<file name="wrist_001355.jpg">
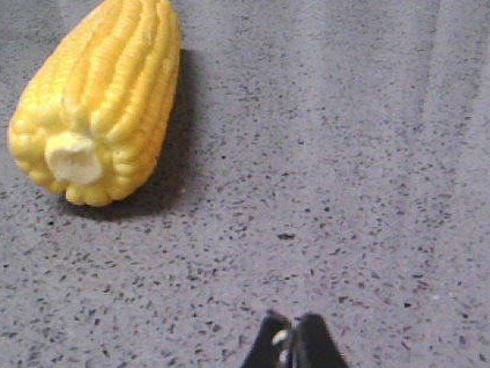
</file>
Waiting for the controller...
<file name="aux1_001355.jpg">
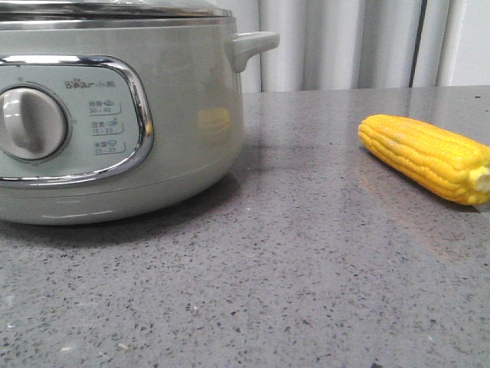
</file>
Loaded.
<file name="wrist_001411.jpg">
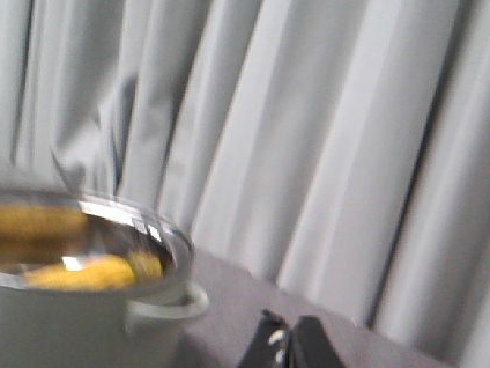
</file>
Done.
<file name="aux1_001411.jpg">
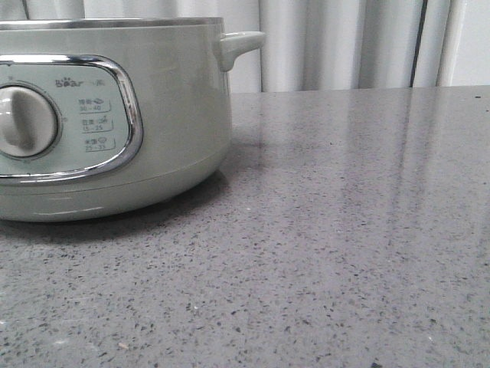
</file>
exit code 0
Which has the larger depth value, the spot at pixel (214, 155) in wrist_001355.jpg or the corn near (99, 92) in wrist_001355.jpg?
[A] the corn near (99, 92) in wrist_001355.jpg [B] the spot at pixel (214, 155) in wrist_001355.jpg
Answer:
[B]
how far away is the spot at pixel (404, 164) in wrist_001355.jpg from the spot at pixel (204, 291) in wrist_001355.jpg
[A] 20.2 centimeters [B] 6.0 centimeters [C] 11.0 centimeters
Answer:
[C]
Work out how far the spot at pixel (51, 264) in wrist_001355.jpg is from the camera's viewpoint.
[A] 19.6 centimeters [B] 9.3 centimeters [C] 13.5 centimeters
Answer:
[A]
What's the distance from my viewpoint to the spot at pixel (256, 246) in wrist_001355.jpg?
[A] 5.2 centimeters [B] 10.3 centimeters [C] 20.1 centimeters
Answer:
[C]
